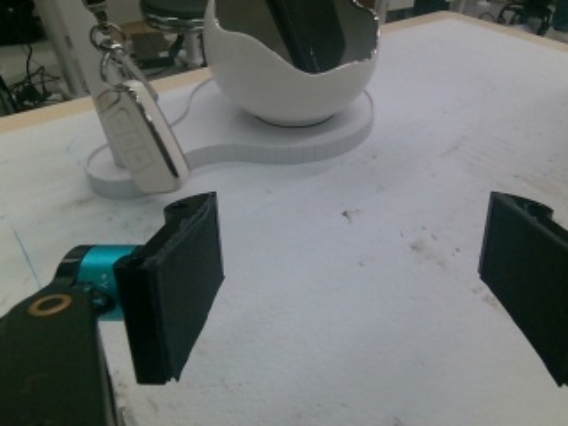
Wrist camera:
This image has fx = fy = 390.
### the point at (68, 206) vs the point at (316, 293), which is further away
Answer in JSON.
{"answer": "point at (68, 206)"}

### How far is the point at (217, 41) from me, looking through this camera? Give it in cm. Answer in JSON.
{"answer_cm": 27.1}

### Distance from camera: which is greater, the point at (96, 128) or the point at (391, 252)? Answer in JSON.
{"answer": "point at (96, 128)"}

### I want to know how far the point at (302, 364) is from the point at (68, 206). Give it in cm. Answer in JSON.
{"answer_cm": 18.8}

### Which would the camera see as farther away: the point at (302, 364) or the point at (540, 157)? Answer in JSON.
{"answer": "point at (540, 157)"}

### How much distance lies between the point at (316, 293) and the point at (540, 157), point to point? Give it in cm. Answer in JSON.
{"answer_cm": 24.1}

